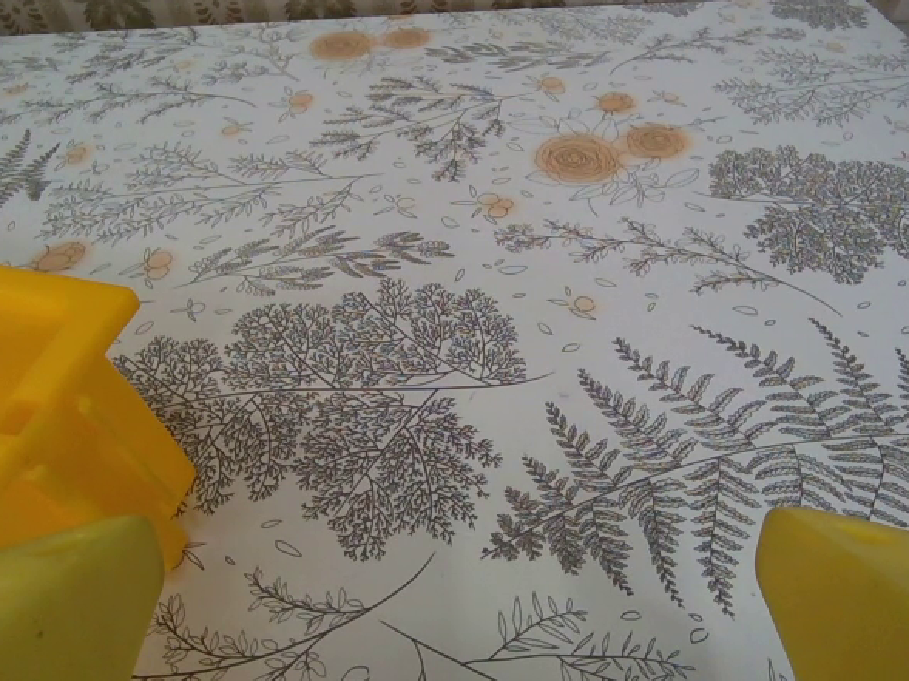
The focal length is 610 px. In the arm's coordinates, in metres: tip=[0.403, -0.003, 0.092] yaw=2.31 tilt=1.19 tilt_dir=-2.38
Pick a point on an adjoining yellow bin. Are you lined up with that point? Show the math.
Adjoining yellow bin: at (62, 450)
Where the gripper would land, going straight down: (471, 664)
Offset right in the image ≈ -0.080 m
Offset up in the image ≈ 0.024 m
Image right, in the arm's axes = (cos(yaw), sin(yaw)) = (cos(2.31), sin(2.31)) = (-0.674, 0.739)
Image up, in the arm's axes = (-sin(yaw), cos(yaw)) = (-0.739, -0.674)
Move = offset right × image right + offset up × image up = -0.080 × (-0.674, 0.739) + 0.024 × (-0.739, -0.674) = (0.036, -0.075) m
Goal = tip + move = (0.403, -0.003) + (0.036, -0.075) = (0.439, -0.078) m
Distance to move = √(0.036² + (-0.075)²) = 0.083 m
Lined up (within 0.02 m)? 0.083 ≥ 0.02, so no
